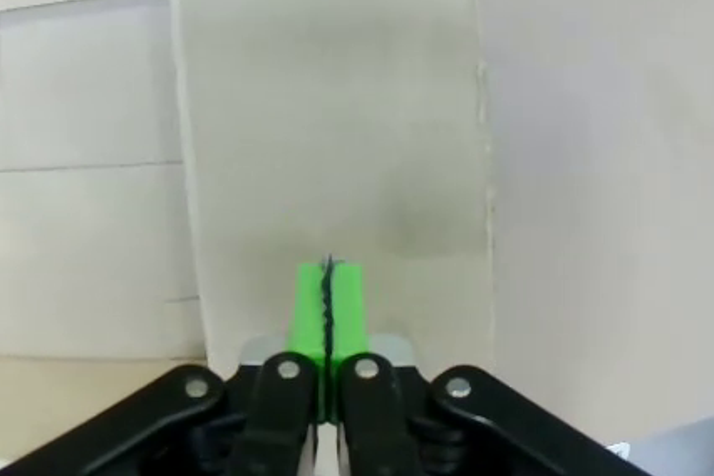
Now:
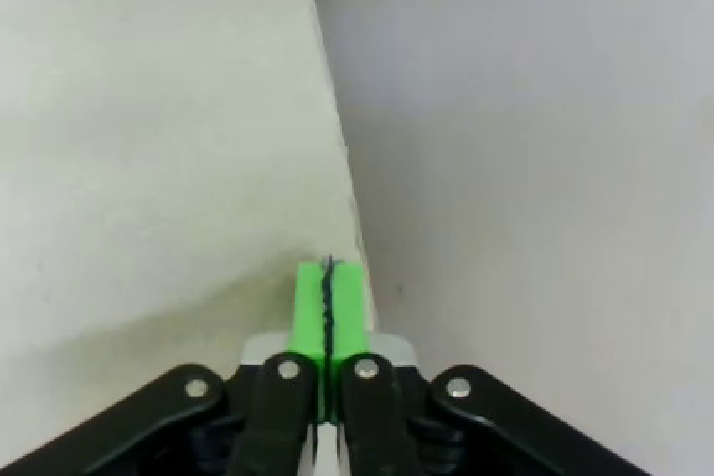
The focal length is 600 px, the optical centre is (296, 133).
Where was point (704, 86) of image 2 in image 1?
[652, 60]
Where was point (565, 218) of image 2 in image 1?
[553, 128]
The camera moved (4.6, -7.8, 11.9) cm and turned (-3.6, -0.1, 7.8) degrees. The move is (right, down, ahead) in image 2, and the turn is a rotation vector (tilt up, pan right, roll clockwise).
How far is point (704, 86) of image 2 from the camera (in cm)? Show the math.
Match in image 1: (652, 60)
Lens distortion: too large to triangulate
Estimated depth ≈ 21.0 cm
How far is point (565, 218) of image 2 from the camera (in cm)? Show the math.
Match in image 1: (553, 128)
Lens distortion: too large to triangulate
Estimated depth ≈ 21.6 cm
